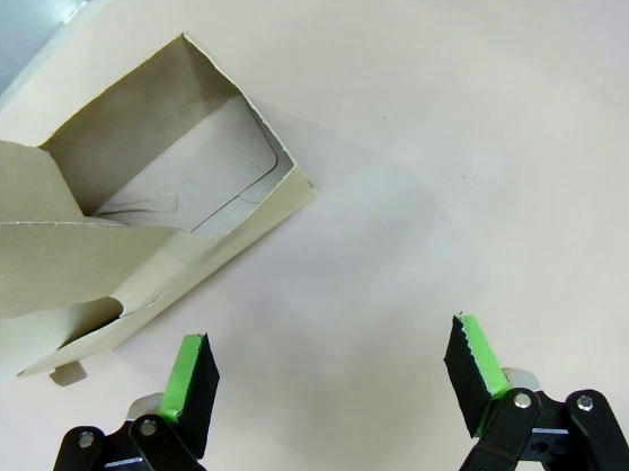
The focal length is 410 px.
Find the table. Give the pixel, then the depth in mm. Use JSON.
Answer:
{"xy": [488, 127], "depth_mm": 231}

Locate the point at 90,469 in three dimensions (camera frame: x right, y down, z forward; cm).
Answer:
(-5.3, 5.6, 7.6)

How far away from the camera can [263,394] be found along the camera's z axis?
0.240 metres

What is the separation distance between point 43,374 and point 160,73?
252 mm

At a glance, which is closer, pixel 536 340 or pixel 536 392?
pixel 536 392

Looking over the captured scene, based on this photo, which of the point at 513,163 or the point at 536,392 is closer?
the point at 536,392

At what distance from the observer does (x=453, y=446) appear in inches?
8.79

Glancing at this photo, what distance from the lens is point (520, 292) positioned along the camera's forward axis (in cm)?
22.4

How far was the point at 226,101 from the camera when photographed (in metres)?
0.250

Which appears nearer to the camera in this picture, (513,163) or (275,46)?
(513,163)

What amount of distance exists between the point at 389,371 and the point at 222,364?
0.103 m

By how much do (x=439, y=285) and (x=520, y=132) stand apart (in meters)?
0.109

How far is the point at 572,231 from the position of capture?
8.70 inches

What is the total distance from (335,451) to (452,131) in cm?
21.1

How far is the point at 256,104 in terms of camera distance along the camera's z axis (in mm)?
251

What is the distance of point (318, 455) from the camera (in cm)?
23.4

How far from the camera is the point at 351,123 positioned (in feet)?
0.795

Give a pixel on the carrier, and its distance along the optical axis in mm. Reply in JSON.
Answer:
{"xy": [138, 150], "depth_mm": 230}

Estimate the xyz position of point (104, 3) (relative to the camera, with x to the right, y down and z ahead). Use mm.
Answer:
(-177, -197, 275)
